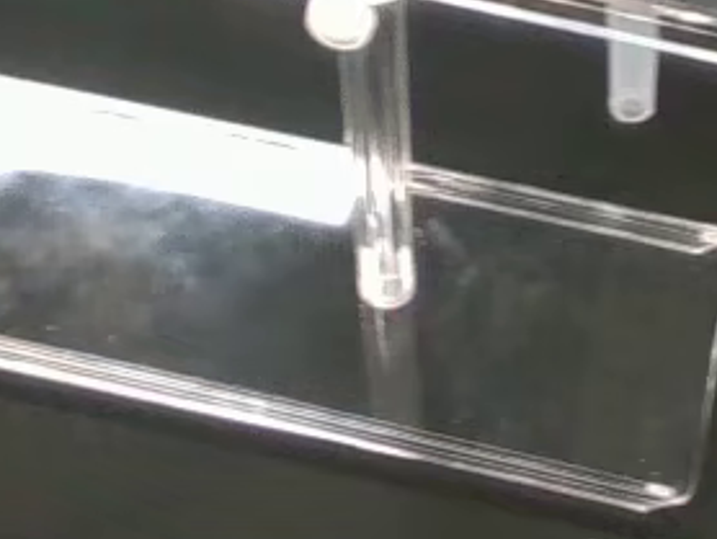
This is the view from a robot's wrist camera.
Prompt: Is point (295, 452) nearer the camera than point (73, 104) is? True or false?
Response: True

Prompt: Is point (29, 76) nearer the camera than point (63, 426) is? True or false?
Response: False

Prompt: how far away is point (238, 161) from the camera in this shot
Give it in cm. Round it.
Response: 50

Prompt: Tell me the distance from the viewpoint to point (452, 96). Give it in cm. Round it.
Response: 52

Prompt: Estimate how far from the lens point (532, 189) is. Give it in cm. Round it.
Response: 49

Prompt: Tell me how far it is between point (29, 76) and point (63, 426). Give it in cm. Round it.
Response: 13

